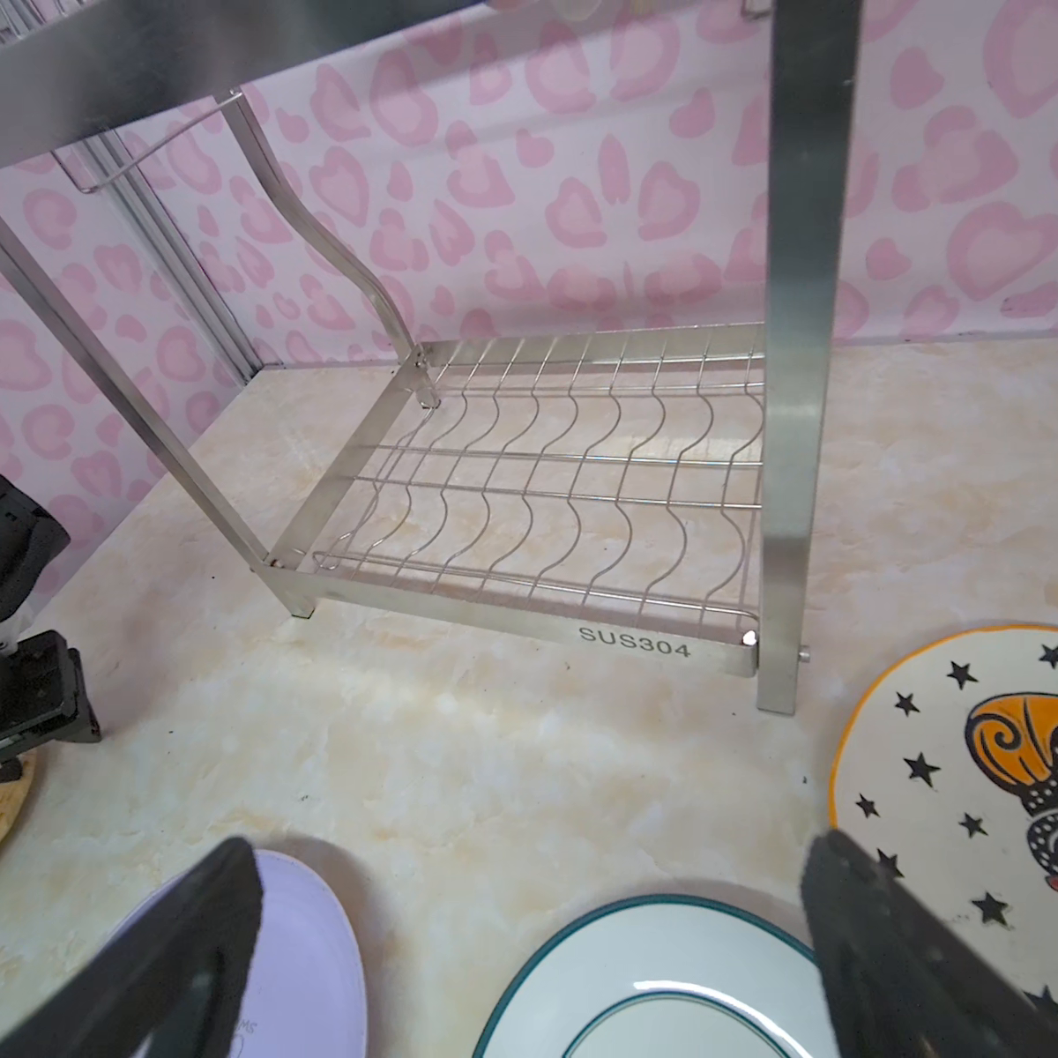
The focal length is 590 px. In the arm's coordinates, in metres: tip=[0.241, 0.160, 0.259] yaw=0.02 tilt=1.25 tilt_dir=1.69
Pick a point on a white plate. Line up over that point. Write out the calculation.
White plate: at (668, 975)
Where the gripper would land: (682, 1048)
Gap right in the picture ~ -0.001 m
Gap up in the picture ~ 0.024 m
Picture right, in the arm's axes = (cos(yaw), sin(yaw)) = (cos(0.02), sin(0.02)) = (1.000, 0.020)
Picture up, in the arm's axes = (-sin(yaw), cos(yaw)) = (-0.020, 1.000)
Move = gap right * picture right + gap up * picture up = -0.001 * (1.000, 0.020) + 0.024 * (-0.020, 1.000) = (-0.001, 0.024) m
New position = tip + move = (0.241, 0.160) + (-0.001, 0.024) = (0.240, 0.184) m
Distance to move = sqrt((-0.001)**2 + 0.024**2) = 0.024 m
Lined up to begin with (within 0.02 m)? 0.024 >= 0.02, so no
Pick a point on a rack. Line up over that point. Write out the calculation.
Rack: at (569, 490)
Where the gripper would land: (682, 1048)
Gap right in the picture ~ -0.029 m
Gap up in the picture ~ 0.351 m
Picture right, in the arm's axes = (cos(yaw), sin(yaw)) = (cos(0.02), sin(0.02)) = (1.000, 0.020)
Picture up, in the arm's axes = (-sin(yaw), cos(yaw)) = (-0.020, 1.000)
Move = gap right * picture right + gap up * picture up = -0.029 * (1.000, 0.020) + 0.351 * (-0.020, 1.000) = (-0.036, 0.350) m
New position = tip + move = (0.241, 0.160) + (-0.036, 0.350) = (0.205, 0.510) m
Distance to move = sqrt((-0.036)**2 + 0.350**2) = 0.352 m
Lined up to begin with (within 0.02 m)? 0.352 >= 0.02, so no
